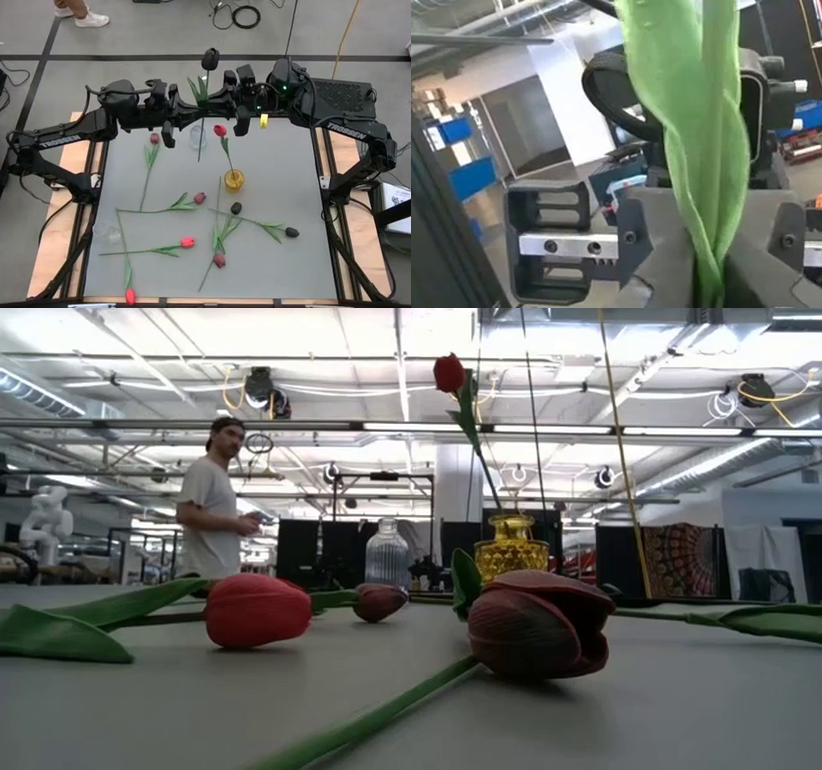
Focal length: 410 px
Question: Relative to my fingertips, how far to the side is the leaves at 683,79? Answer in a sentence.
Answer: Relative to the jaws, the side-to-side position of the leaves at 683,79 is 0.3 inches to the left.

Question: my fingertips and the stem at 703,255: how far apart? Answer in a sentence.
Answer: The stem at 703,255 is located 0.9 inches from the end effector's fingertips.

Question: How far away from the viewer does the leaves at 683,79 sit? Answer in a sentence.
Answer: From the look of it, the leaves at 683,79 are 3.3 inches from the camera.

